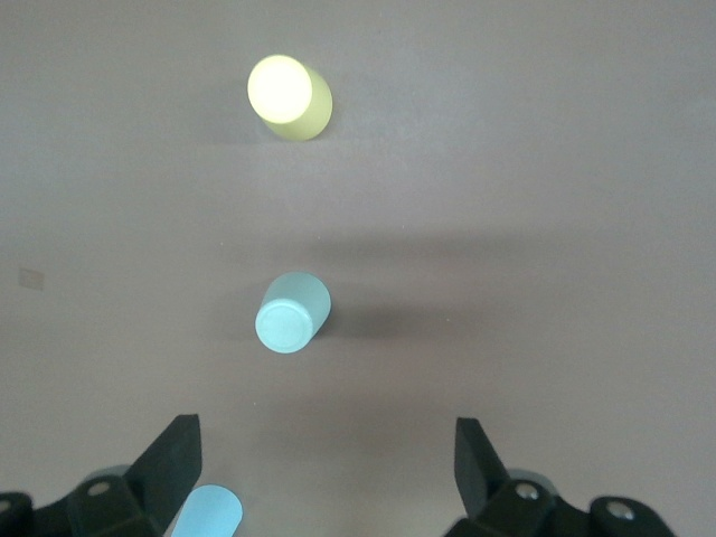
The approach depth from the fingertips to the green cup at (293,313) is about 25 centimetres.
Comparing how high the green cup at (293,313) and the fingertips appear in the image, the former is higher.
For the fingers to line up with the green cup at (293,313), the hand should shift 5 centimetres left.
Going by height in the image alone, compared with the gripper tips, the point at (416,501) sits lower.
